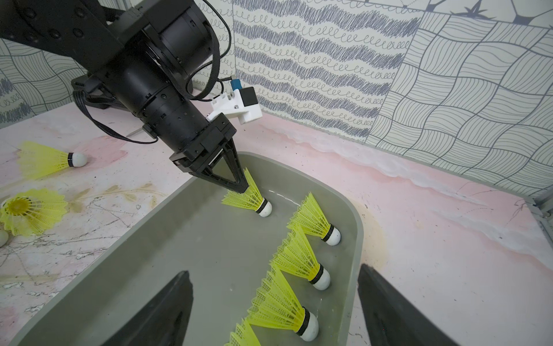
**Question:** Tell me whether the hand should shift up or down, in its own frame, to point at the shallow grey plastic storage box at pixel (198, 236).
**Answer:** Down

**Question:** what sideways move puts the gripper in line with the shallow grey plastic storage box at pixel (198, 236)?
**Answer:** Left by 11.8 centimeters

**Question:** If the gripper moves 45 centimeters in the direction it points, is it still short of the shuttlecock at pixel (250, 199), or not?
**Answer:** No

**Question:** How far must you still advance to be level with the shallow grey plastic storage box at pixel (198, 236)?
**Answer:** 16.1 centimeters

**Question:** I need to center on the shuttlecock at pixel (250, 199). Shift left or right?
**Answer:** Left

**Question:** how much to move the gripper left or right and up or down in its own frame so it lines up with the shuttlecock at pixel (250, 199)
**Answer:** Left by 4.0 centimeters and down by 9.6 centimeters

